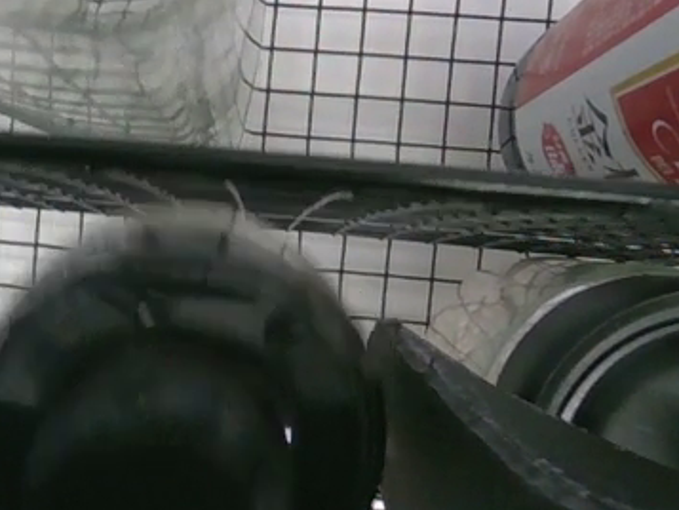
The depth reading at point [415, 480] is 12.4 centimetres.
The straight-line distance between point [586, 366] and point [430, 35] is 16.5 centimetres.
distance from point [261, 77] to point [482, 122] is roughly 7.3 centimetres
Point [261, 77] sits 26.8 centimetres from the camera.
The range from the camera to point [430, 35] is 27.3 centimetres.
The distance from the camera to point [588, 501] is 7.6 centimetres.
